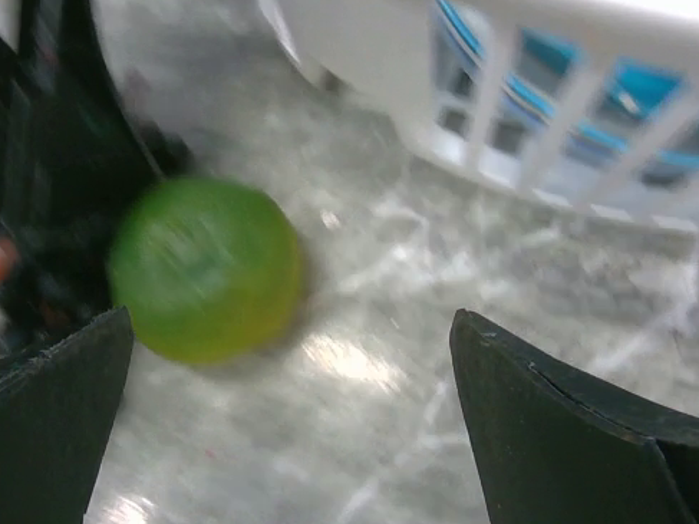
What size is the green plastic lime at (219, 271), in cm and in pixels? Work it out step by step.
Real size ~ 7.3 cm
Edges: (109, 271), (302, 271)
Size in the image = 302 - 109 = 193 px
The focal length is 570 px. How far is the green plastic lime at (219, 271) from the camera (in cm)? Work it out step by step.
Depth = focal length * real size / size in the image = 570 * 7.3 / 193 = 21.6 cm
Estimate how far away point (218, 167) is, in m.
0.271
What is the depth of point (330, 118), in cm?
26.9
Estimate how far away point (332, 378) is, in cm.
23.4
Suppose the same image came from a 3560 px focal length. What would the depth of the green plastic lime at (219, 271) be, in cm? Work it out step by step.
Depth = focal length * real size / size in the image = 3560 * 7.3 / 193 = 134.7 cm
